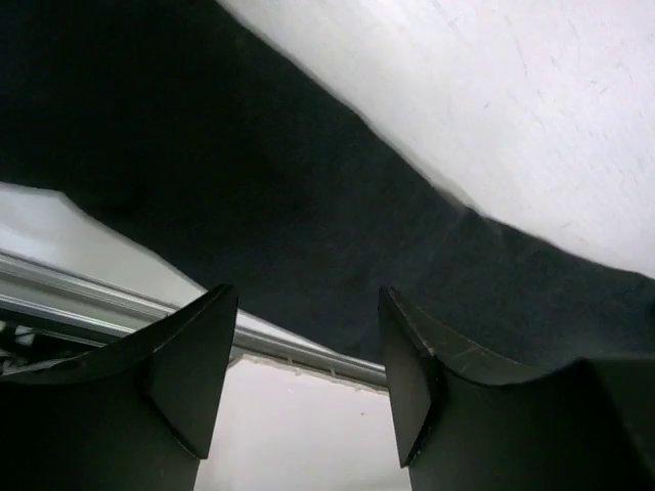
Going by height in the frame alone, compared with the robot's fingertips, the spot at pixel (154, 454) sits lower.
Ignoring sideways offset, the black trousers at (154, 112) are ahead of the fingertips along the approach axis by 63 millimetres.
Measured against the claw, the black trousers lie left.
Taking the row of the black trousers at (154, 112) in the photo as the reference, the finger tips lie below it.
